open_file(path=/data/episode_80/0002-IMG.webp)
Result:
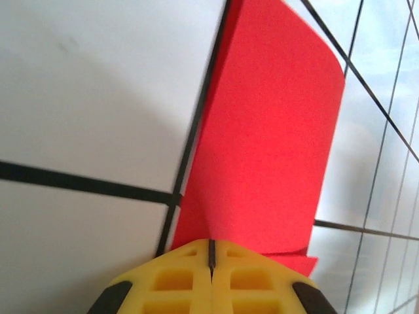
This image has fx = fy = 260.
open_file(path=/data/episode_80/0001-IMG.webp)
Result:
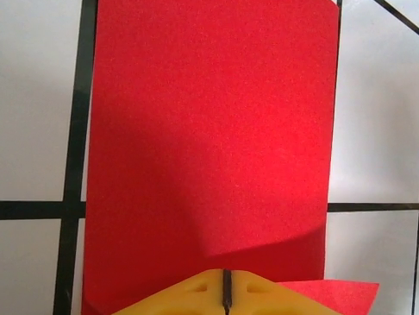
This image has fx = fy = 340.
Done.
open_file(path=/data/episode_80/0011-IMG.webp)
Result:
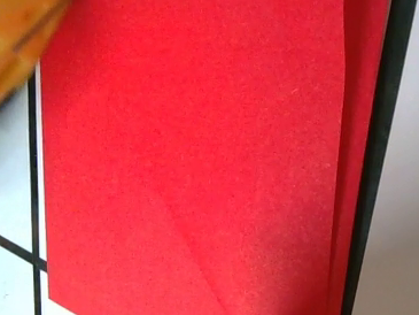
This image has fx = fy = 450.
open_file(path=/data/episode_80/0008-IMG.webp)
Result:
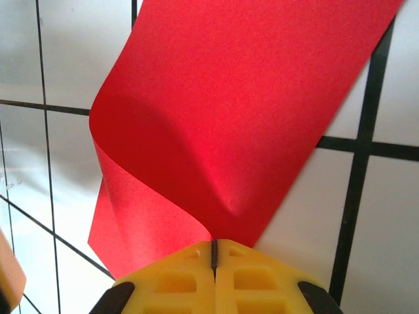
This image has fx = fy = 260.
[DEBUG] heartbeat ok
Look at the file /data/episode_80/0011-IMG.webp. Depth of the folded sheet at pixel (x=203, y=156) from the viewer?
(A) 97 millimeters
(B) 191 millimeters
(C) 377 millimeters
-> A
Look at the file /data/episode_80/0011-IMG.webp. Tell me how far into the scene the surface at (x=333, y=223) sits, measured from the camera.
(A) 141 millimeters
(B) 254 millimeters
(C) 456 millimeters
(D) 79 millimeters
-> D
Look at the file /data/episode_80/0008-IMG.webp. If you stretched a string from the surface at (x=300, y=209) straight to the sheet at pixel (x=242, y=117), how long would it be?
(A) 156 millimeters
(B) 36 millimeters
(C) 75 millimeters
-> B
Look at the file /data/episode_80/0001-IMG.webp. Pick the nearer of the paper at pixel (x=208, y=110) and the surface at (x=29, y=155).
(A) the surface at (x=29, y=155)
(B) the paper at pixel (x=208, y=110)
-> A
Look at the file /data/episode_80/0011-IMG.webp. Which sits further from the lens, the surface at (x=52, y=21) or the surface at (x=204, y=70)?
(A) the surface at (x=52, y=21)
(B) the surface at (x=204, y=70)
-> A
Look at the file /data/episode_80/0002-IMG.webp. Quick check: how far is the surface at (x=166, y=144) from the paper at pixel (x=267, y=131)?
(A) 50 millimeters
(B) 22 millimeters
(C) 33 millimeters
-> A
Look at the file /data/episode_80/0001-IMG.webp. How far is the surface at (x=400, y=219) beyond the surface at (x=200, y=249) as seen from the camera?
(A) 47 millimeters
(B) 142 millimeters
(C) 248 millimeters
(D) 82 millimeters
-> D
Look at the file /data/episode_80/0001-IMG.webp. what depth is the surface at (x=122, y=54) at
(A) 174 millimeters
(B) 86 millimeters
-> B
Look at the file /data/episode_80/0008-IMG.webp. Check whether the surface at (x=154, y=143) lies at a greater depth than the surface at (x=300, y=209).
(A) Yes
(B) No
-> A
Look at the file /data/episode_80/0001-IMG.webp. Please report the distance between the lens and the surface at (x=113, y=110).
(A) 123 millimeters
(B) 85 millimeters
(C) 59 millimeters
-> B
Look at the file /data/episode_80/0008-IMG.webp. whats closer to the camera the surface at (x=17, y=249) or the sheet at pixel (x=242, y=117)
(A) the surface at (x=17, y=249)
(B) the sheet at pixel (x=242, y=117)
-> B
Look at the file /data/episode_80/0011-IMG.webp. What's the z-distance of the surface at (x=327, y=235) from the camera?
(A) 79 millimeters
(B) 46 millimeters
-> A
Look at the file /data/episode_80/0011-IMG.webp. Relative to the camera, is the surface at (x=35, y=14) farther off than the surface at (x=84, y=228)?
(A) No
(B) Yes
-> A
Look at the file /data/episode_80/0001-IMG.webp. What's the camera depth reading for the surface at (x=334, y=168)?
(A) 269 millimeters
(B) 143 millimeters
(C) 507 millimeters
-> B
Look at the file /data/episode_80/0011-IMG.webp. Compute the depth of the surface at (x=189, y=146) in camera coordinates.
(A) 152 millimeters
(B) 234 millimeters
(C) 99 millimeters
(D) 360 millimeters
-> C
